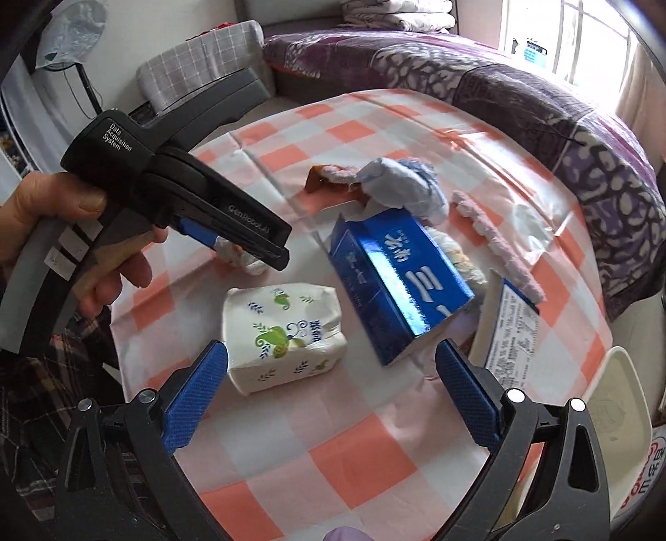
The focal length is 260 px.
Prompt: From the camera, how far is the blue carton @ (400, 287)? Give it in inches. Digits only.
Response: 7

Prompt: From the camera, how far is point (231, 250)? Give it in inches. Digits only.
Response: 9

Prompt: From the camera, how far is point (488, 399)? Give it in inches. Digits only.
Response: 3

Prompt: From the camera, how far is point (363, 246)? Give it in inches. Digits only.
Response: 7

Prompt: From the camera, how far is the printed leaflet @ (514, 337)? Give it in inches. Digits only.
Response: 6

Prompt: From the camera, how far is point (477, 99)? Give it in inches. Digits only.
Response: 15

